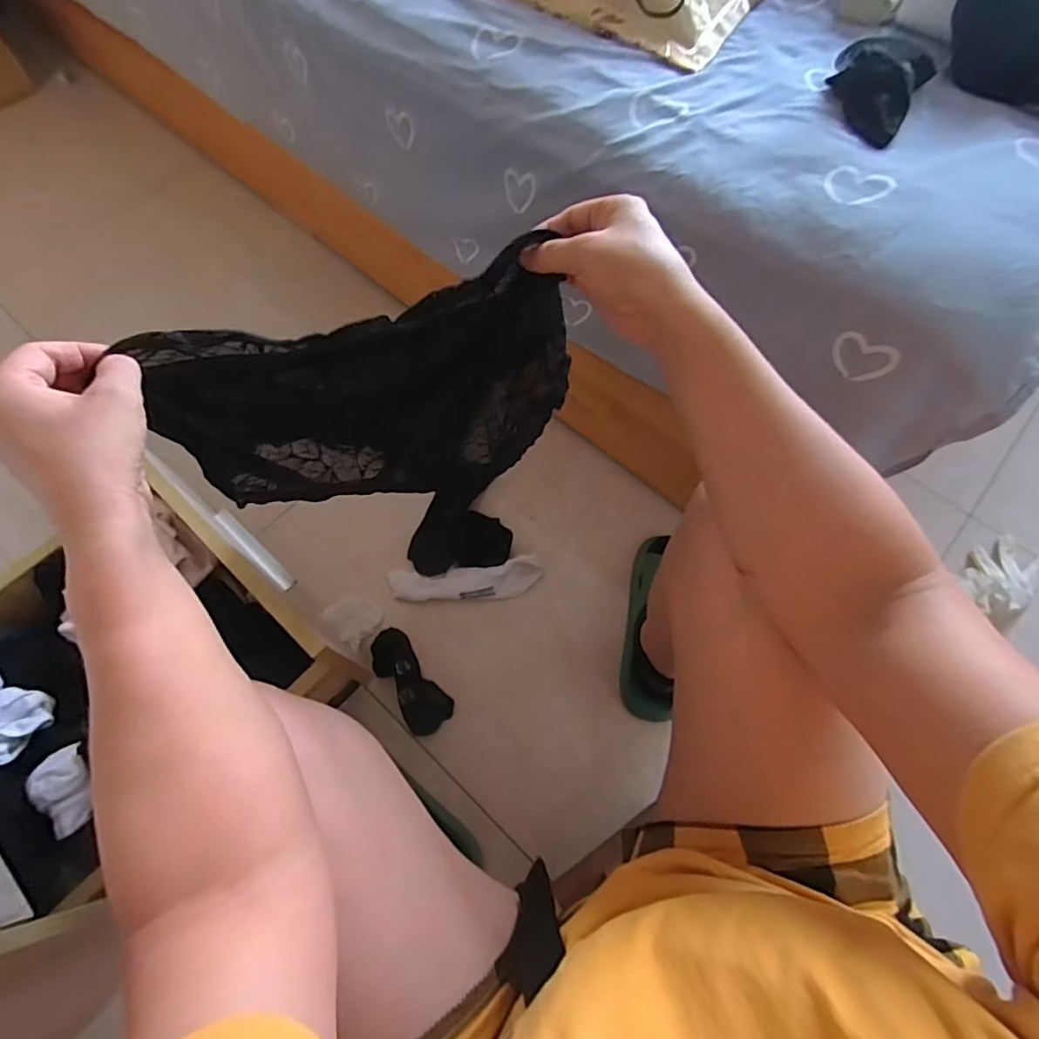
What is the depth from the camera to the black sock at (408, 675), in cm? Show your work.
Opposite edges: (375, 637), (440, 728)
Physical span across the view: about 14.9 cm
Span in pixels = sqrt((440 - 375)^2 + (728 - 637)^2) = 112 px
Focal length: about 550 px
Distance = focal length * physical span / span in pixels = 550 * 14.9 / 112 = 73.2 cm
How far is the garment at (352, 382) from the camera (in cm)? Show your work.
Opposite edges: (148, 428), (564, 319)
Physical span across the view: about 37.3 cm
Span in pixels = sqrt((564 - 148)^2 + (428 - 319)^2) = 430 px
Distance = focal length * physical span / span in pixels = 550 * 37.3 / 430 = 47.7 cm
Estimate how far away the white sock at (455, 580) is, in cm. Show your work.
Opposite edges: (391, 591), (543, 573)
Physical span across the view: about 22.0 cm
Span in pixels = sqrt((543 - 391)^2 + (591 - 573)^2) = 153 px
Distance = focal length * physical span / span in pixels = 550 * 22.0 / 153 = 79.1 cm
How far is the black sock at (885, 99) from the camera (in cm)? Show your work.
Opposite edges: (909, 41), (850, 131)
Physical span across the view: about 9.2 cm
Span in pixels = sqrt((909 - 850)^2 + (131 - 41)^2) = 108 px
Distance = focal length * physical span / span in pixels = 550 * 9.2 / 108 = 46.9 cm
